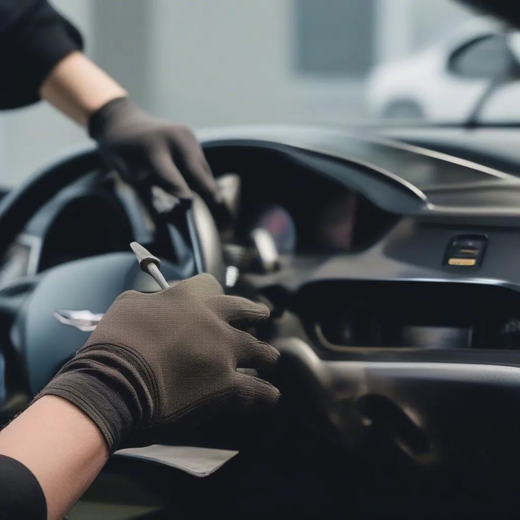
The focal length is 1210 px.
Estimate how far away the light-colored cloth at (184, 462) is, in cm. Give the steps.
Edge pixels: (114, 454), (224, 464)
Real size ≈ 8.8 cm
Size in pixels = sqrt((224 - 114)^2 + (464 - 454)^2) = 110 px
Distance from the camera = focal length * real size / size in pixels = 1210 * 8.8 / 110 = 96.8 cm
